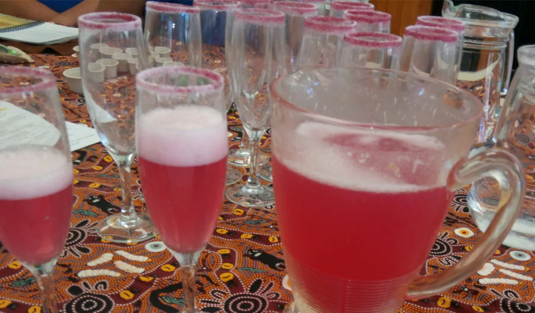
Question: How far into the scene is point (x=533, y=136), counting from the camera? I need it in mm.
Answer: 587mm

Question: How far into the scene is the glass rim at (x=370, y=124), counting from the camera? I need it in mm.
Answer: 383mm

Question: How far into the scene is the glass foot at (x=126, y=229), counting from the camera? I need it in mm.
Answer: 574mm

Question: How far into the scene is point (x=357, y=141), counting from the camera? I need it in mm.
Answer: 392mm

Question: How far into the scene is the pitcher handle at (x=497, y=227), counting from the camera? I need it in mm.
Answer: 413mm

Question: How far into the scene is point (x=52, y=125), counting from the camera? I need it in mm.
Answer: 437mm

